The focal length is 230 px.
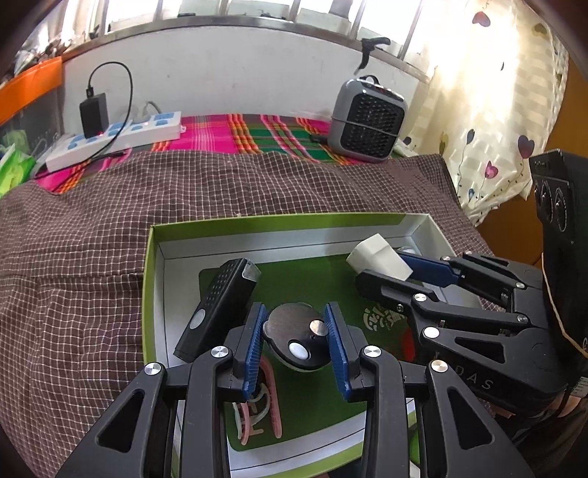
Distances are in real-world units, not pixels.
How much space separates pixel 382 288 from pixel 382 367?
0.215ft

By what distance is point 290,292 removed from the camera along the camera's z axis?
15.2cm

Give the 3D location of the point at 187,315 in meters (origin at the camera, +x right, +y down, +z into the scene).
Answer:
(-0.065, 0.040, 0.124)

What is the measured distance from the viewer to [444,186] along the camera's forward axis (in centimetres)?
34.9

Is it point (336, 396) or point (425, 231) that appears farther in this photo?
point (425, 231)

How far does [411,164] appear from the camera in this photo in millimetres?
352

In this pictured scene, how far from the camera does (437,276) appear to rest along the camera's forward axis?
5.39 inches

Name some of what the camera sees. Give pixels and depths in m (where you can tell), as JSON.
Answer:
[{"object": "black torch", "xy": [217, 302], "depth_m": 0.108}, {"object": "green-rimmed white box", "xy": [257, 225], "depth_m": 0.146}, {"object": "curtain", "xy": [489, 110]}, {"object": "pink hair clip", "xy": [263, 408], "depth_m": 0.092}]

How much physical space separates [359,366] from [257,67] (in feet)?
1.65

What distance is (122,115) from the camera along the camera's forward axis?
0.32m

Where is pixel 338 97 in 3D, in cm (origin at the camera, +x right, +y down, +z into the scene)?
(6.7, -22.6, 27.6)

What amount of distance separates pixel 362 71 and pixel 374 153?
25.3cm

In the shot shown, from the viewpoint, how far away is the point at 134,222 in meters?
0.15

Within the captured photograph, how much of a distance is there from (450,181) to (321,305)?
0.38 metres

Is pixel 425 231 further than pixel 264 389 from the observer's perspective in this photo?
Yes

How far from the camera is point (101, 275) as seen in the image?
0.12 meters

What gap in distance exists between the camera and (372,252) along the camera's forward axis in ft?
0.47

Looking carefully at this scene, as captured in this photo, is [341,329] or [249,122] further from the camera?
[249,122]
